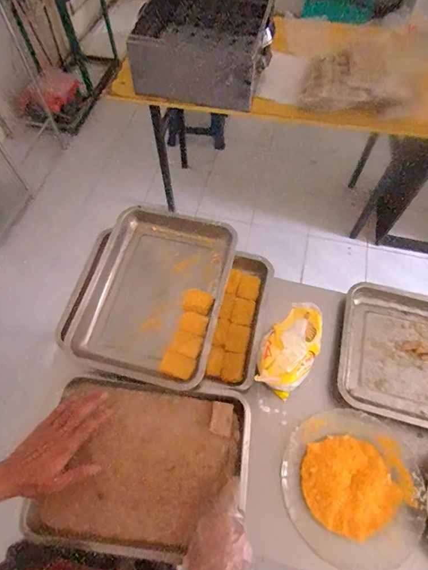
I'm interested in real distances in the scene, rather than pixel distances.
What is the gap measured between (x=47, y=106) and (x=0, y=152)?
44.2 centimetres

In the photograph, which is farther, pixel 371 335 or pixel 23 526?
pixel 371 335

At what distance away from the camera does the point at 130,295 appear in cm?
70.3

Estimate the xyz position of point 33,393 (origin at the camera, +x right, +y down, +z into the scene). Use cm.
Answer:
(-91.3, 54.9, 176.2)

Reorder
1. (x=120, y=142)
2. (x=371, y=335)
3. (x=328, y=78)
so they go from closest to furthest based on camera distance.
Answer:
1. (x=371, y=335)
2. (x=328, y=78)
3. (x=120, y=142)

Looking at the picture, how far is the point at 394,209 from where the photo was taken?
1626 mm

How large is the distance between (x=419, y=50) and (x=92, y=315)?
1293 millimetres

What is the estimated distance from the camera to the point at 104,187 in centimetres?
198.6

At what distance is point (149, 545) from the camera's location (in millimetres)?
538

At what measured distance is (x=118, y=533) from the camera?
0.55 meters

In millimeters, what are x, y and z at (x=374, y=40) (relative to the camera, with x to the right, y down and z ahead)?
(497, -757, 1081)

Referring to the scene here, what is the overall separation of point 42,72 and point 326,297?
2.20 metres

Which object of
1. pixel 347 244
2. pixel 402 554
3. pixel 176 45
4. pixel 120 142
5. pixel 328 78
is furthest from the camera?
pixel 120 142

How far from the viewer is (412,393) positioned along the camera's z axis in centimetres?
64.5

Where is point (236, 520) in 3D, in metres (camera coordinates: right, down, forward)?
(0.031, 0.321, 0.475)

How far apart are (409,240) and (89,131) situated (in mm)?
1854

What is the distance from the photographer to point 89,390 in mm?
614

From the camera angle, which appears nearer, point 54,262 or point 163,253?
point 163,253

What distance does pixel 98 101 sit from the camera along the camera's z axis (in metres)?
2.16

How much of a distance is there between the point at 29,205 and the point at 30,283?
458mm

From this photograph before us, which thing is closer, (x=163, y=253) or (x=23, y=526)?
(x=23, y=526)

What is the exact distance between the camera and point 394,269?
171.4 centimetres

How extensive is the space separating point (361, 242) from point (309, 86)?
0.88 metres
